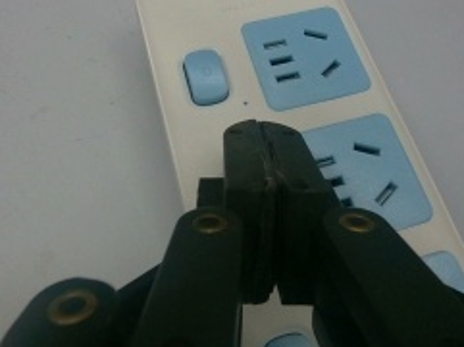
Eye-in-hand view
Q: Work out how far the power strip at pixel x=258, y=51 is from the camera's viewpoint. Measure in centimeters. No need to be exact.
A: 13 cm
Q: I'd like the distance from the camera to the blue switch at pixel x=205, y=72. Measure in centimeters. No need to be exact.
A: 13 cm
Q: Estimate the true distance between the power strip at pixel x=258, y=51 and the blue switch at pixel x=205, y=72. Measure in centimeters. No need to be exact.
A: 2 cm
